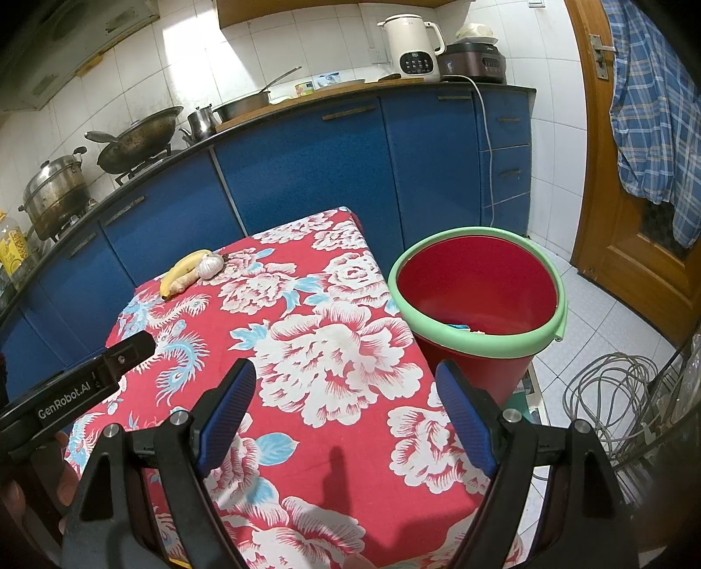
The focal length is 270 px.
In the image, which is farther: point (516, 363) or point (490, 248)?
point (490, 248)

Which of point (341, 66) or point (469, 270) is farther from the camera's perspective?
point (341, 66)

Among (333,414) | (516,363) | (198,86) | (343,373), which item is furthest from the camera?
(198,86)

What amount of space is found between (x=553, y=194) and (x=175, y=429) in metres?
1.40

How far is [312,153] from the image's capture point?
2.102 ft

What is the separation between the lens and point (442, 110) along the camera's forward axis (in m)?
0.68

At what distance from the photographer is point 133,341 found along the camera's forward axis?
5.16 inches

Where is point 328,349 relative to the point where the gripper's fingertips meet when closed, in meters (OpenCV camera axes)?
(-0.021, 0.023, 0.138)

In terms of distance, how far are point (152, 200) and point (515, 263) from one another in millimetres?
813

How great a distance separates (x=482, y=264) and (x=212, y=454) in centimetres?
45.3

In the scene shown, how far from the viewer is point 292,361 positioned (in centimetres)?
26.5

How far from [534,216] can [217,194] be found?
1.37 m

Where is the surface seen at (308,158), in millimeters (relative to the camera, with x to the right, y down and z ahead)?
(-106, -346, 644)

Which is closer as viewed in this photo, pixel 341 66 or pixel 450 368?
pixel 450 368

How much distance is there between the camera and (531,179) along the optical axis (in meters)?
0.99

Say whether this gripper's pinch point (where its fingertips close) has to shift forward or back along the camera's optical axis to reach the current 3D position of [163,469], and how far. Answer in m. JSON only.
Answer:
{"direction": "back", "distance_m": 0.082}

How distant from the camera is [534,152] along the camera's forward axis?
89.7 cm

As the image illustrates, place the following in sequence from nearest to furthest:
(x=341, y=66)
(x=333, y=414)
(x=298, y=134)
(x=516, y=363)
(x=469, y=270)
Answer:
(x=333, y=414) < (x=516, y=363) < (x=469, y=270) < (x=298, y=134) < (x=341, y=66)

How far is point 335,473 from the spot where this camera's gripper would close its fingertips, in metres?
0.11

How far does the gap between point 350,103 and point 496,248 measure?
0.53 m

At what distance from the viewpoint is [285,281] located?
1.247 feet

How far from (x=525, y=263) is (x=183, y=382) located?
0.51 metres

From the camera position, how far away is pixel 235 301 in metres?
0.37

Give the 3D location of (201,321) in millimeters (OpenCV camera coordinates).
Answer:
(-218, 47, 357)

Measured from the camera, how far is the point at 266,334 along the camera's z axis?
30.3 cm

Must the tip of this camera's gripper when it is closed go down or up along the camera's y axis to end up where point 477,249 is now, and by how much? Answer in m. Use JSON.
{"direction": "up", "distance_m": 0.104}

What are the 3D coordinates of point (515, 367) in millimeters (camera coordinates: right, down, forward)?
(202, 93, 270)
